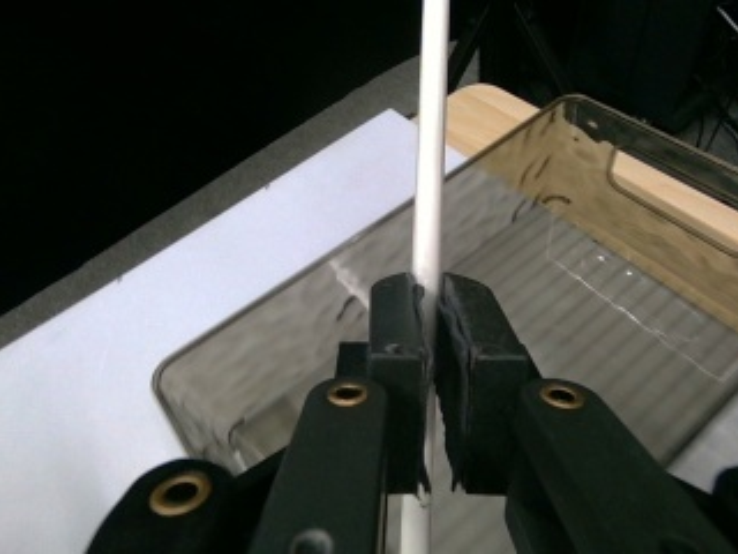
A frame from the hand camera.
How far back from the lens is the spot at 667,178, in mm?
257 millimetres.

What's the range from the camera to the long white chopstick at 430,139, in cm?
11.2 centimetres.

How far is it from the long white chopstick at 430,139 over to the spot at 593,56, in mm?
1294 millimetres.

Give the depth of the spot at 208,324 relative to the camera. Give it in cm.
31.9 centimetres.

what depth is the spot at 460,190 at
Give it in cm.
26.9 centimetres.

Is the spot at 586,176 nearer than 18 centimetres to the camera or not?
No.

